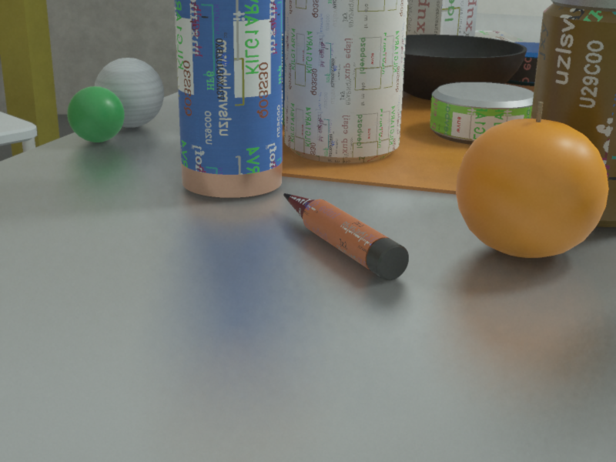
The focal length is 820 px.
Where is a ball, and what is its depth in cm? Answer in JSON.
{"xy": [95, 114], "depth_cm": 61.1}
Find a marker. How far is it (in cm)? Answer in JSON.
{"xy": [352, 236], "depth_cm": 41.8}
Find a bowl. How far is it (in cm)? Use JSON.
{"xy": [456, 68], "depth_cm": 73.4}
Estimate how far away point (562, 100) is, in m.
0.456
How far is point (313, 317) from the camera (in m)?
0.366
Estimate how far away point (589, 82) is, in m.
0.443
